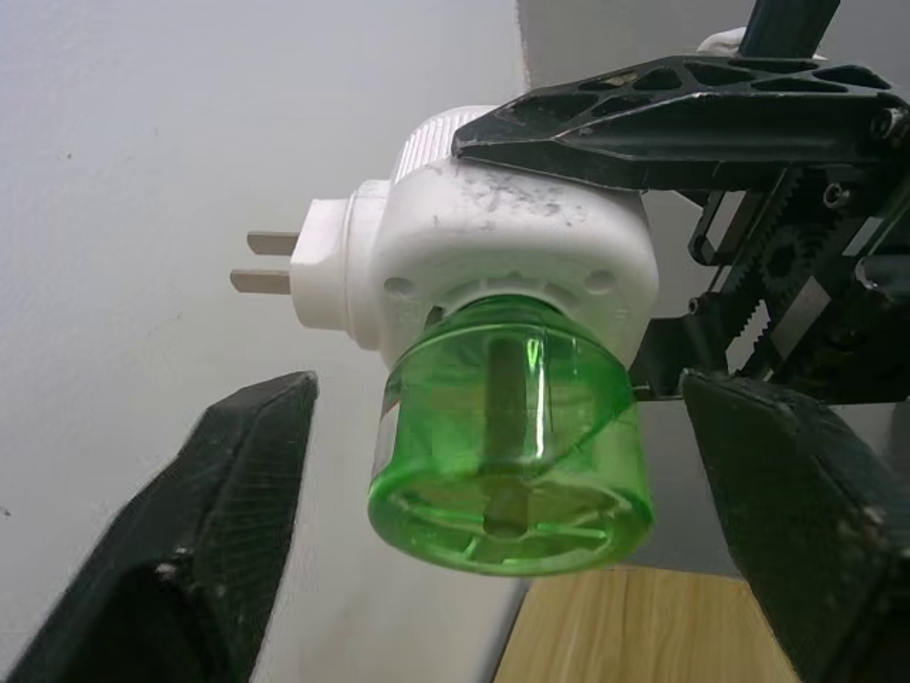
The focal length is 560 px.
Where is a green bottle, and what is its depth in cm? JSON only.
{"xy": [509, 466], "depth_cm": 7.9}
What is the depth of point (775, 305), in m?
0.119
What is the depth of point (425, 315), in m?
0.104
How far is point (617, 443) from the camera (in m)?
0.086
